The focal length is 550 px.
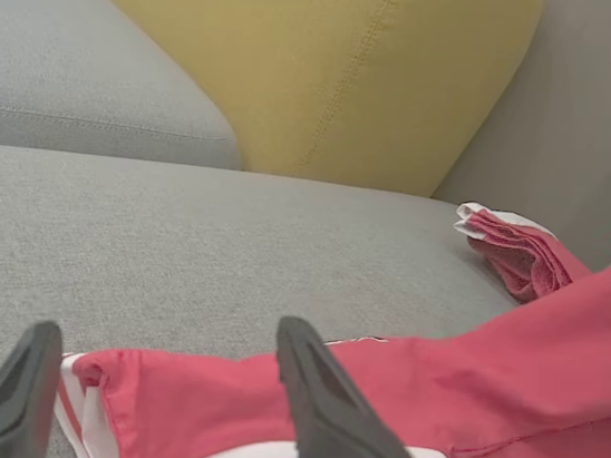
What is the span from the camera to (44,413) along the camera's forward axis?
0.079m

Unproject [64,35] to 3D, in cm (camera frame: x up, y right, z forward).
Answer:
(25.7, -31.0, 68.7)

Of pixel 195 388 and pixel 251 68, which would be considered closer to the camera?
pixel 195 388

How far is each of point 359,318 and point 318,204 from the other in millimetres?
183

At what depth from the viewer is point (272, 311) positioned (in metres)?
0.336

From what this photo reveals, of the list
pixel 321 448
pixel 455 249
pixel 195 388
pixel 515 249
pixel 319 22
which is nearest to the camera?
pixel 321 448

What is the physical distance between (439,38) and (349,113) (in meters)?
0.132

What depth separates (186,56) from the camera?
0.963 meters

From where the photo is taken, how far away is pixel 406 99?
2.534 feet

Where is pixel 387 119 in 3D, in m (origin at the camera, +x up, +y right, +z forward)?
(0.140, 0.101, 0.777)

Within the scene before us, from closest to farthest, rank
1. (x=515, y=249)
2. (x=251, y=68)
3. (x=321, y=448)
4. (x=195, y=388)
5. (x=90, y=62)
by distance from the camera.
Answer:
(x=321, y=448) → (x=195, y=388) → (x=515, y=249) → (x=90, y=62) → (x=251, y=68)

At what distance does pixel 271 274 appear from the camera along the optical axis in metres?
0.373

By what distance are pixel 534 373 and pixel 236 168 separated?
0.533 m

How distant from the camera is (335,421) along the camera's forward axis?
0.081 m

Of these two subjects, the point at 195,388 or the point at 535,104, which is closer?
the point at 195,388

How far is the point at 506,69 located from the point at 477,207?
1.158 ft

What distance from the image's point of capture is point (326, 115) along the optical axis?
747 mm

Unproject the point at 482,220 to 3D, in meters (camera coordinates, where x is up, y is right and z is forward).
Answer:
(0.006, 0.156, 0.551)

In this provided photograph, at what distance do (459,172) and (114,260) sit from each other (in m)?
0.722

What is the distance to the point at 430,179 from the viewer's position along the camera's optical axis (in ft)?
2.985

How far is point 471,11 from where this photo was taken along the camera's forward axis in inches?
29.17

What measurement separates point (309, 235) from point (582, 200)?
501mm

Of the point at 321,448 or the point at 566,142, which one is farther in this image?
the point at 566,142
